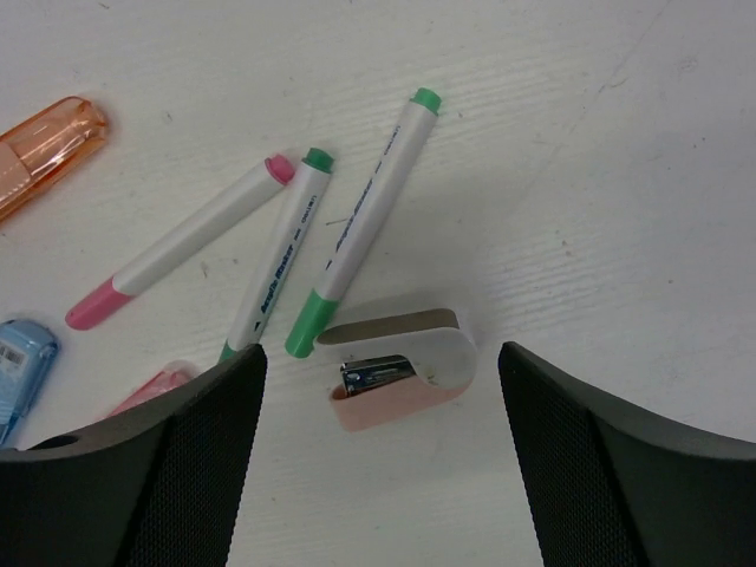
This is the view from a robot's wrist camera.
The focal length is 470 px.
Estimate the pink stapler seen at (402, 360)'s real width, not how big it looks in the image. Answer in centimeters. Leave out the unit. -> 5.6
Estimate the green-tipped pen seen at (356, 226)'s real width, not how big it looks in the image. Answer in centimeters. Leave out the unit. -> 1.3
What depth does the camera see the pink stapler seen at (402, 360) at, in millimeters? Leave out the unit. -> 185
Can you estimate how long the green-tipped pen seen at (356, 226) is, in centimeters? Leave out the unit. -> 12.3
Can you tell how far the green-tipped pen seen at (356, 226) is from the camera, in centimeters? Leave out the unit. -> 19.1
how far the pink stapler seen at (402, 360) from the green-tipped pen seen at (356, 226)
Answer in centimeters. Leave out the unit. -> 5.8
